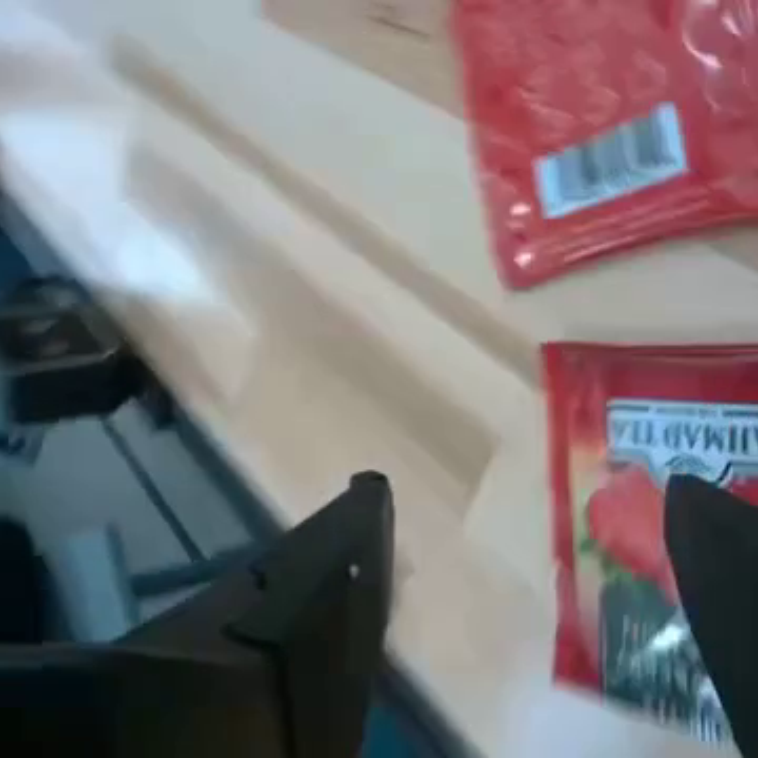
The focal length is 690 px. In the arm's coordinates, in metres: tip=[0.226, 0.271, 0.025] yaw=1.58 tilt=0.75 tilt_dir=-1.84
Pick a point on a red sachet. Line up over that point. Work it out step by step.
Red sachet: pixel (628, 108)
Spot straight below the gripper: (633, 455)
Error right in the picture ≈ -0.004 m
Error up in the picture ≈ 0.065 m
Picture right, in the arm's axes = (cos(yaw), sin(yaw)) = (cos(1.58), sin(1.58)) = (-0.009, 1.000)
Picture up, in the arm's axes = (-sin(yaw), cos(yaw)) = (-1.000, -0.009)
Move = error right * picture right + error up * picture up = -0.004 * (-0.009, 1.000) + 0.065 * (-1.000, -0.009) = (-0.065, -0.005) m
New position = tip + move = (0.226, 0.271) + (-0.065, -0.005) = (0.161, 0.266) m
Distance to move = sqrt((-0.065)^2 + (-0.005)^2) = 0.065 m
Lined up before the move (within 0.02 m)? 0.065 >= 0.02, so no
